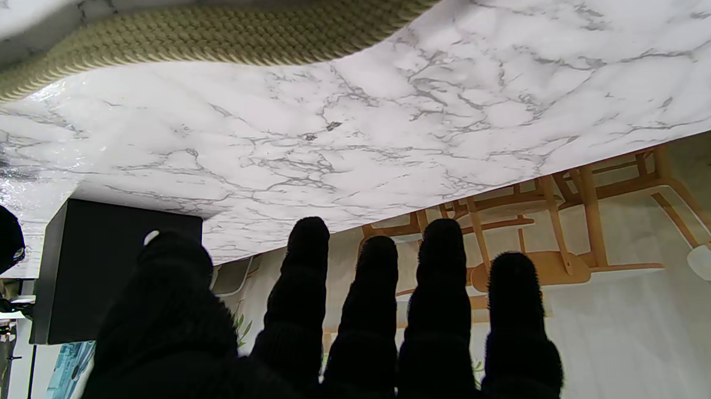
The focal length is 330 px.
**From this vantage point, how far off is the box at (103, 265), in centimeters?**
Relative to the camera, the box at (103, 265) sits at a depth of 34.9 centimetres.

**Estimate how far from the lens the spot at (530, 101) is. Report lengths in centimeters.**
The spot at (530, 101) sits 25.0 centimetres from the camera.

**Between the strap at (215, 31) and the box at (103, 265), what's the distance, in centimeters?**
The 3D distance between the strap at (215, 31) and the box at (103, 265) comes to 32.2 centimetres.

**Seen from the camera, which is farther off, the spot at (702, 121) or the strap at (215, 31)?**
Of the spot at (702, 121) and the strap at (215, 31), the one farther from the camera is the spot at (702, 121).

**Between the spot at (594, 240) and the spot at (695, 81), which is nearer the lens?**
Of the spot at (695, 81) and the spot at (594, 240), the lower depth value goes to the spot at (695, 81).

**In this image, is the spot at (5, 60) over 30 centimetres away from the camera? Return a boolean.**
False

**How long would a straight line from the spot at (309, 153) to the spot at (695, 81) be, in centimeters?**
distance from the spot at (309, 153) to the spot at (695, 81) is roughly 30.2 centimetres

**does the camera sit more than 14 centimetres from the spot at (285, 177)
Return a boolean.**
True

